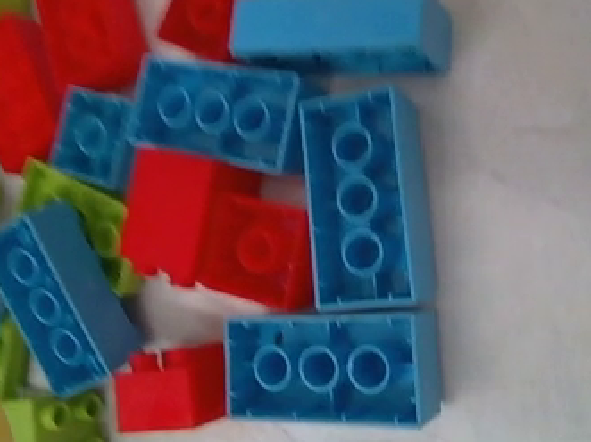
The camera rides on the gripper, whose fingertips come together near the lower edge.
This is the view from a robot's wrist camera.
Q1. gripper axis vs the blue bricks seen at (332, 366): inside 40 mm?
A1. no

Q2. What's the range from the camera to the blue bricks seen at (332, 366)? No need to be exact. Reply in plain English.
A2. 213 mm, roughly.

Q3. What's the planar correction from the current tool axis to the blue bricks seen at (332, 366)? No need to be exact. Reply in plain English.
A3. It's 1 mm to the left and 76 mm down in the gripper's frame.

